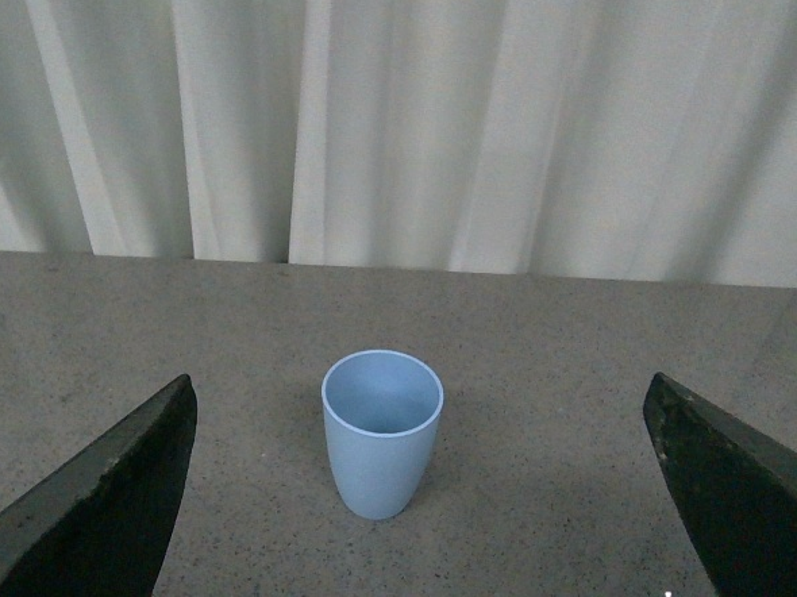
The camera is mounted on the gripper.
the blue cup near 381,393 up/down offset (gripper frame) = down 19.8 centimetres
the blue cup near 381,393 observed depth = 39.2 centimetres
